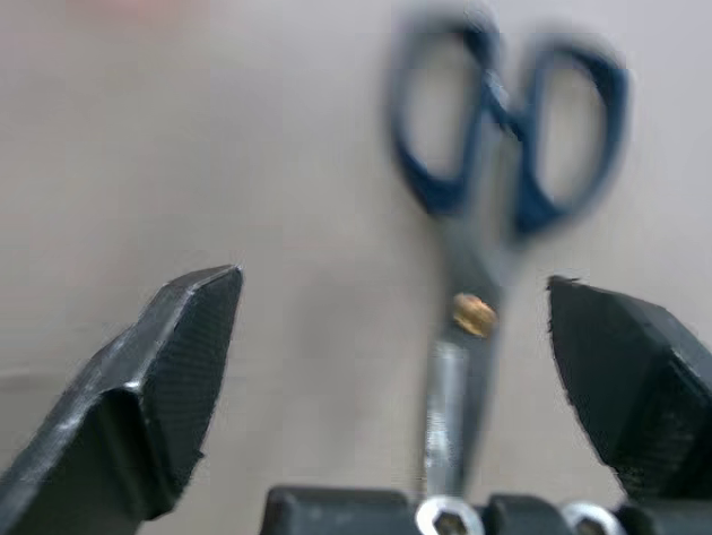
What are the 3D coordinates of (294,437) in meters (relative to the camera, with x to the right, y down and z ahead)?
(-0.016, 0.044, 0.117)

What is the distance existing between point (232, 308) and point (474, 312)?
7.6 centimetres

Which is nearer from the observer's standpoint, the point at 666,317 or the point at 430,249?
the point at 666,317

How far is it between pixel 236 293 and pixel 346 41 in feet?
0.350

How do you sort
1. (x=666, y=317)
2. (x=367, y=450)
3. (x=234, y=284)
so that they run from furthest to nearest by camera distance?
(x=367, y=450) > (x=234, y=284) > (x=666, y=317)

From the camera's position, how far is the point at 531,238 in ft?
0.487

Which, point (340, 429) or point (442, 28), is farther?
point (442, 28)

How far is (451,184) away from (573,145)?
0.049 metres

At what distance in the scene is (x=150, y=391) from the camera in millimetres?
61

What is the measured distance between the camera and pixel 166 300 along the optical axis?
0.241 feet

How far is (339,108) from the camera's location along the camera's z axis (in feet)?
0.493

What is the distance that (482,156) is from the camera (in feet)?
0.493

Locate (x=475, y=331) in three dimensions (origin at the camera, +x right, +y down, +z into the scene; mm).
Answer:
(37, 20, 138)

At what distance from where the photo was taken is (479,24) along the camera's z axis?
0.161 m

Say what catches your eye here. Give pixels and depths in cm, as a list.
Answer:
- blue-handled scissors [489,223]: 14.6 cm

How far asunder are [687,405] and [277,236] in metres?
0.105

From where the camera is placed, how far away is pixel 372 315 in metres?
0.135

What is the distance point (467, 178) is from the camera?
0.147 metres
